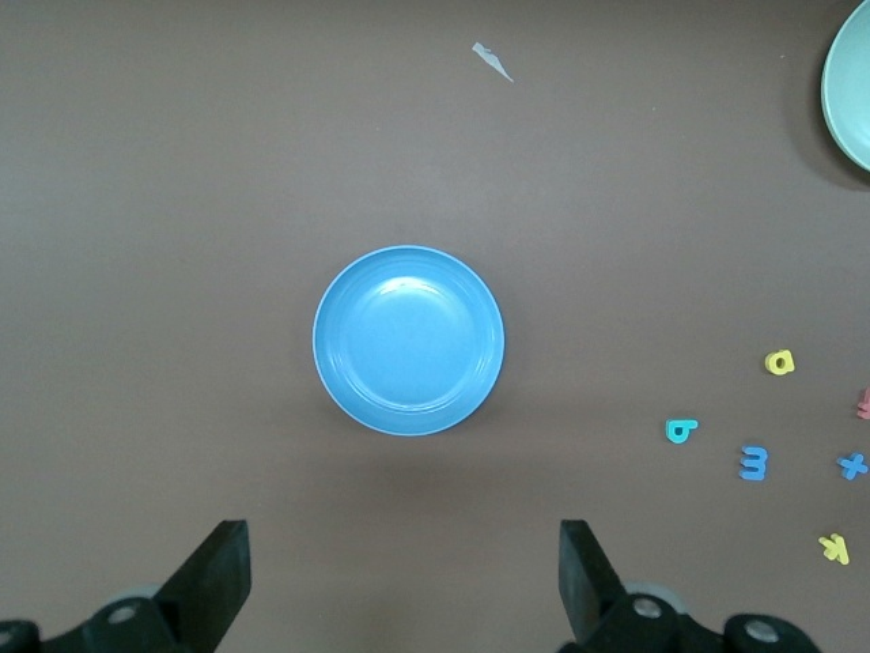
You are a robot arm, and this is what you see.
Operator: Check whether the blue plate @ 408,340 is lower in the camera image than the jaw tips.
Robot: no
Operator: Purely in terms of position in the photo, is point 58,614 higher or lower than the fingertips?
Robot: lower
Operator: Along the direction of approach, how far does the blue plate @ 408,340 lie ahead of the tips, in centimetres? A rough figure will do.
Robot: 40
